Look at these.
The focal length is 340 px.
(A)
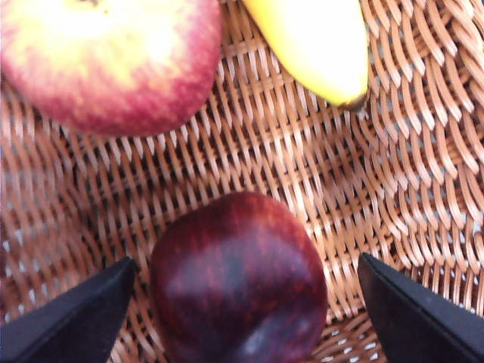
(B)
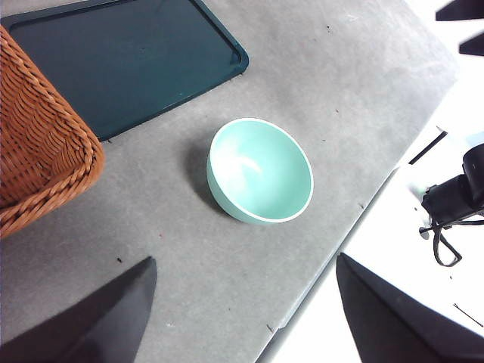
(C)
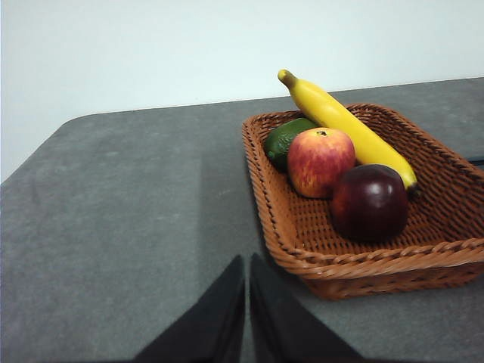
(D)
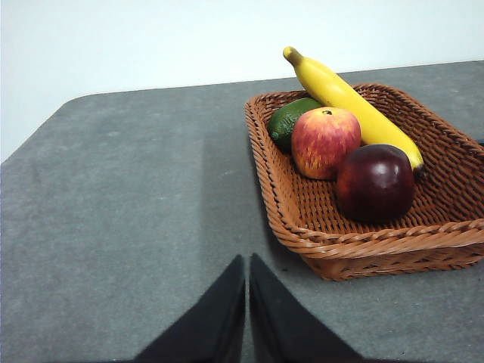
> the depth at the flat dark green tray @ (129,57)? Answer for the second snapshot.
The flat dark green tray @ (129,57) sits about 15.9 in away.
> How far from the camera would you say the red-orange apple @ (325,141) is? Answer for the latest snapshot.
That's 12.7 in.
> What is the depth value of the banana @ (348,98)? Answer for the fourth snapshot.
The banana @ (348,98) sits about 15.2 in away.
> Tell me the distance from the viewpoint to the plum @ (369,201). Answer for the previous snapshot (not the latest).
Depth: 10.5 in.
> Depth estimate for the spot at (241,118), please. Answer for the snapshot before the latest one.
About 24.7 in from the camera.
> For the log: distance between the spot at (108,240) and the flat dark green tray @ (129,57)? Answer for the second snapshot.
Straight line: 8.6 in.
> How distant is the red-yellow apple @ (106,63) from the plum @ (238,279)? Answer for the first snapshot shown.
Around 2.7 in, point to point.
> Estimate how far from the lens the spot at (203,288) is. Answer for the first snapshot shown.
3.9 in from the camera.
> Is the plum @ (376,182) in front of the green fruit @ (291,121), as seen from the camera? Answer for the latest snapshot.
Yes.
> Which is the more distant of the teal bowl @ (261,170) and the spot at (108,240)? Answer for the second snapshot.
The teal bowl @ (261,170) is further.
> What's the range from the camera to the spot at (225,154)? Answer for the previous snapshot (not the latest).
Somewhere near 19.6 in.
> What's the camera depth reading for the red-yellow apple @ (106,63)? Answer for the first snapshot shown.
Estimated at 3.7 in.
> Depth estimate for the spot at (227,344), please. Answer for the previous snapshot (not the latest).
3.4 in, roughly.
